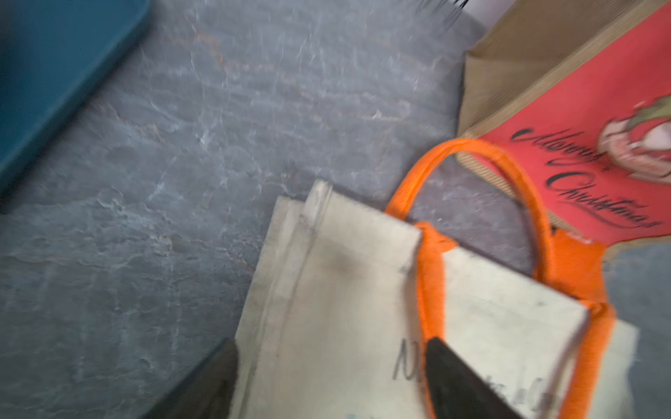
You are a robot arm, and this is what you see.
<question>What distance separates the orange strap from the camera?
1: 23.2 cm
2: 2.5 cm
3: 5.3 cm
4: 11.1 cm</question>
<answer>1</answer>
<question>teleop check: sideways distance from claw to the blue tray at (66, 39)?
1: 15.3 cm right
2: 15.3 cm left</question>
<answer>2</answer>
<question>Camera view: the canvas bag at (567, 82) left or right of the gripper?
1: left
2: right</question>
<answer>2</answer>
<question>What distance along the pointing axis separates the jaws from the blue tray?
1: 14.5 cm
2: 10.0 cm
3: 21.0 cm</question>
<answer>2</answer>
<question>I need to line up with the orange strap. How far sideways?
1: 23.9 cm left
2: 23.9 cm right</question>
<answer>2</answer>
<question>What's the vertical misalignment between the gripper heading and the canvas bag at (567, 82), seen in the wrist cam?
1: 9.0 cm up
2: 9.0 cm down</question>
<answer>1</answer>
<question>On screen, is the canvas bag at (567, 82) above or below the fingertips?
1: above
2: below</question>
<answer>1</answer>
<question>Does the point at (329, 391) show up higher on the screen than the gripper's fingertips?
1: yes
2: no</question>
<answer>2</answer>
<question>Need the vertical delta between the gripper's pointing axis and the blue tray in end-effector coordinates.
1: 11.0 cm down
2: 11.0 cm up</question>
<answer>2</answer>
